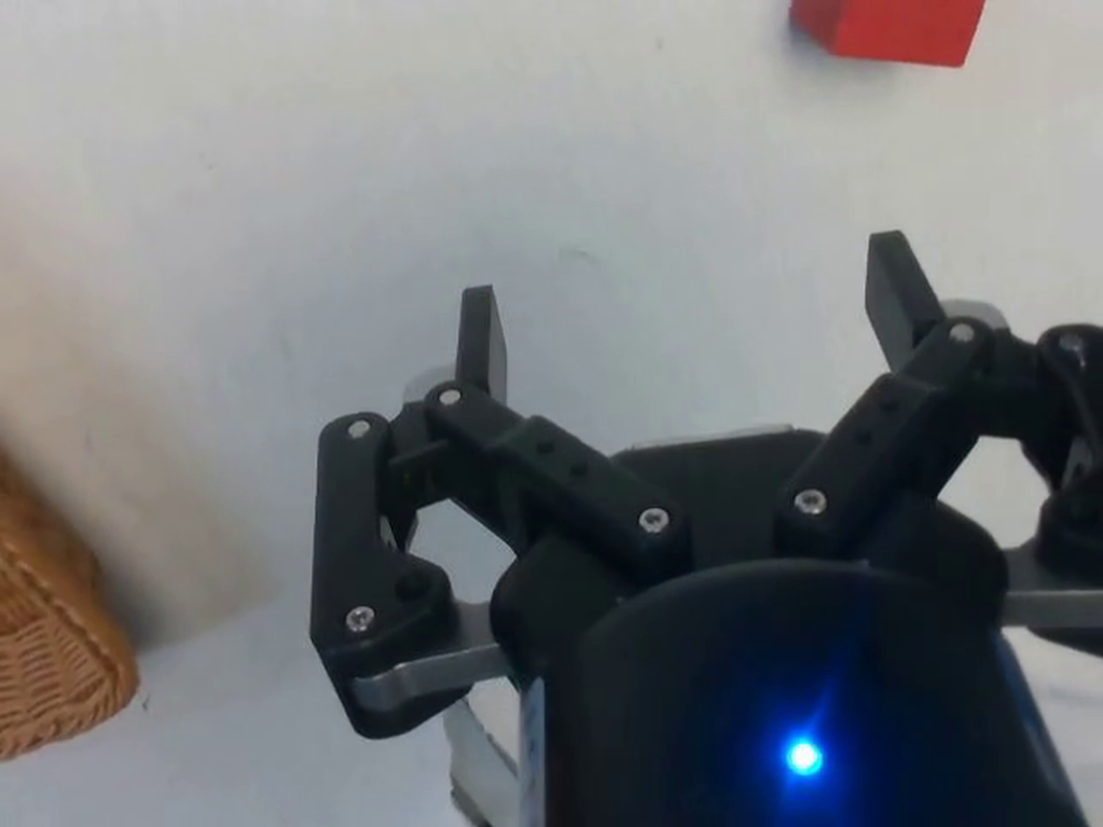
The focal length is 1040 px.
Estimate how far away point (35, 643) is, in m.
0.501
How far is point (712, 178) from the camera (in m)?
0.430
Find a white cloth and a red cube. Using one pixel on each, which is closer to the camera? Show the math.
White cloth: pixel (312, 173), depth ≈ 40.8 cm
Red cube: pixel (891, 28), depth ≈ 35.5 cm
Comparison: 35.5 < 40.8
Answer: red cube
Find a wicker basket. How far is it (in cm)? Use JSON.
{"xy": [52, 646], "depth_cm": 49.8}
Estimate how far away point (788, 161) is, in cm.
43.1
